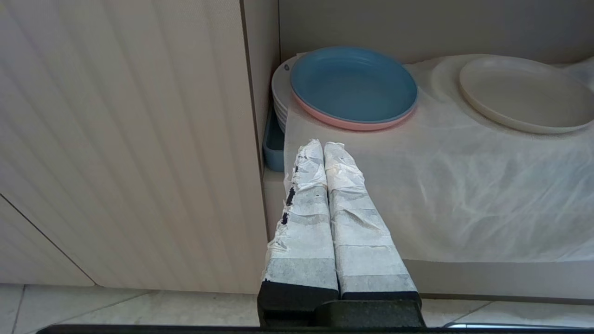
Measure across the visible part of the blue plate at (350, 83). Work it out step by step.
Actual span ≈ 18.9 cm
Edges: (291, 71), (416, 98)
Span in the image = √((416 − 291)² + (98 − 71)²) = 128 px
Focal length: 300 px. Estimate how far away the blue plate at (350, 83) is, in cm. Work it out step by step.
Depth = focal length × actual span / span in the image = 300 × 18.9 / 128 = 44.3 cm
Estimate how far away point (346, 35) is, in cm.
62.1
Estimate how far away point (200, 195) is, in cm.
41.4
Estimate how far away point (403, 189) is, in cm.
41.5
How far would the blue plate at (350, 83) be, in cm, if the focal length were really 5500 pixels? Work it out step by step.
Depth = focal length × actual span / span in the image = 5500 × 18.9 / 128 = 812.1 cm
